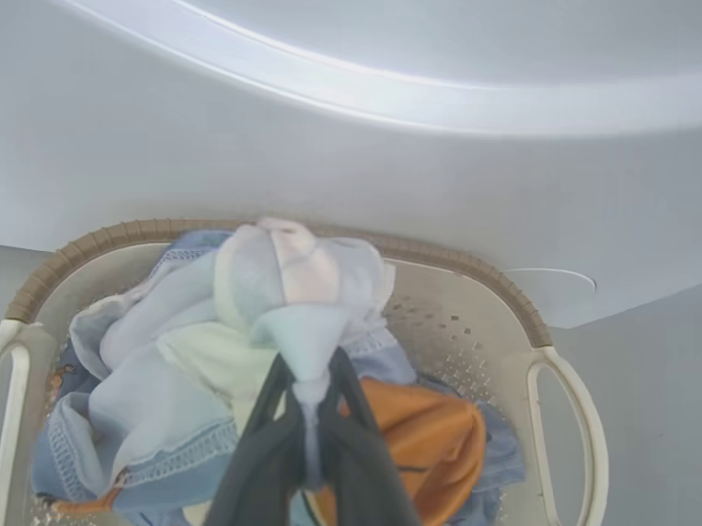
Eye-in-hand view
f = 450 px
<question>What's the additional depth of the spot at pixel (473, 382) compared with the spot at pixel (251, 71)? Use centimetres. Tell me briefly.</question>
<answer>by 13.4 cm</answer>
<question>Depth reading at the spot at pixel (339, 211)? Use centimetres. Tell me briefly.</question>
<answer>It's 24.2 cm away.</answer>
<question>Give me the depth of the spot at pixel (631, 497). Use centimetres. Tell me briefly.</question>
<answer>Around 39.8 cm.</answer>
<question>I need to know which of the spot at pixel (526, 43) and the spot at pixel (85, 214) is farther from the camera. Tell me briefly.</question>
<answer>The spot at pixel (85, 214) is the more distant one.</answer>
